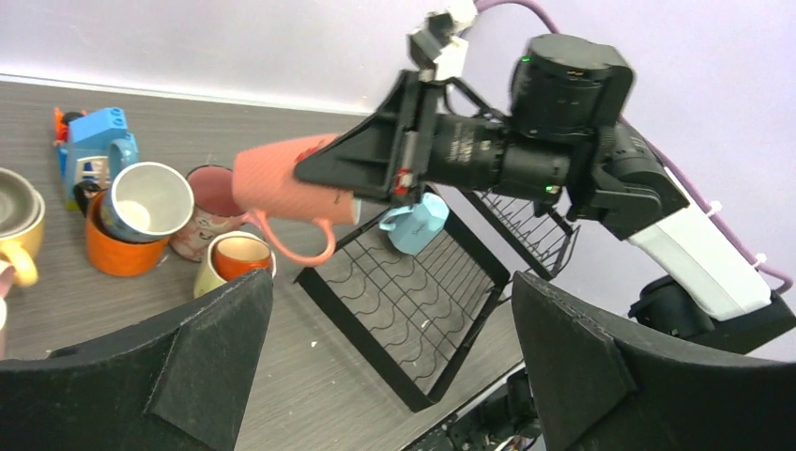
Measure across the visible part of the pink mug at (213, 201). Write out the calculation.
True size ~ 13.6 cm
Edge pixels: (198, 260), (223, 167)
Apparent size = sqrt((223 - 198)**2 + (260 - 167)**2) = 96 px
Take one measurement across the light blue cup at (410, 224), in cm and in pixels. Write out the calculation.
True size ~ 12.6 cm
Edge pixels: (392, 243), (439, 196)
Apparent size = sqrt((439 - 392)**2 + (243 - 196)**2) = 66 px
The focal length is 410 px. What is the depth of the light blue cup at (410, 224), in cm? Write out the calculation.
Depth = focal length * true size / apparent size = 410 * 12.6 / 66 = 78.3 cm
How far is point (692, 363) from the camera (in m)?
0.061
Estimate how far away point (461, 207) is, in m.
1.043
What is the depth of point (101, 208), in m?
0.444
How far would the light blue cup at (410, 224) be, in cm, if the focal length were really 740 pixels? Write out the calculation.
Depth = focal length * true size / apparent size = 740 * 12.6 / 66 = 141.3 cm
